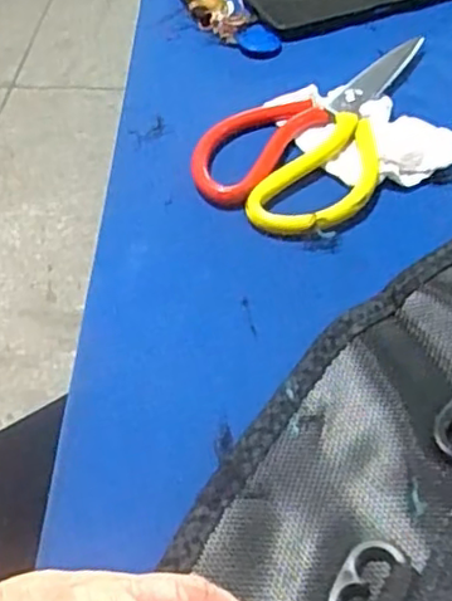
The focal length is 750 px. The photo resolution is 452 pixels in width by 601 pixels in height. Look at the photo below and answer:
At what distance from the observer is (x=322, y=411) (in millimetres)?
350

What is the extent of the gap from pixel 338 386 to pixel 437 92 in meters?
0.254

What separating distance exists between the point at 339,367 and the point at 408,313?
52 millimetres

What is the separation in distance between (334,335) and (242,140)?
6.45 inches

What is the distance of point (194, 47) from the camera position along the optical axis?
1.817ft

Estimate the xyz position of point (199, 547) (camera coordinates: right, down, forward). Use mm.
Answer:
(-11, 100, 312)

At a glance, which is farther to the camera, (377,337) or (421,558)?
(377,337)

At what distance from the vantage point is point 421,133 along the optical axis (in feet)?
1.509

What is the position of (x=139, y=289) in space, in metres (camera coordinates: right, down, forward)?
(-0.047, -0.006, 0.403)

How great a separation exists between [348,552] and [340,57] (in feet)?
1.164

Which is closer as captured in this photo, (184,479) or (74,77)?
(184,479)

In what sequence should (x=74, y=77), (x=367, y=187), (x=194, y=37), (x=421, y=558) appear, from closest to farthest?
(x=421, y=558) → (x=367, y=187) → (x=194, y=37) → (x=74, y=77)

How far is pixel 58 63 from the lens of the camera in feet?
6.430

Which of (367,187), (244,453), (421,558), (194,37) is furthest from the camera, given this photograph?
(194,37)

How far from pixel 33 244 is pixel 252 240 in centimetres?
109.3

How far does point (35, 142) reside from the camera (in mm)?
1646

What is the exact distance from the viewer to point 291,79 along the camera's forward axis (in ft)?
1.669

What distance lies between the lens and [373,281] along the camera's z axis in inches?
15.78

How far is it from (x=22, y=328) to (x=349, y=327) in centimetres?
101.7

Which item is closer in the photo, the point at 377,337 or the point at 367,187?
the point at 377,337

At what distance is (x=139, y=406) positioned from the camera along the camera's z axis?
0.358m

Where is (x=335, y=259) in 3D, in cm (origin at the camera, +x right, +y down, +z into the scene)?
(5.9, -2.3, 41.2)

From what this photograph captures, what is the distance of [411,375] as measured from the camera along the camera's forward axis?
359 mm
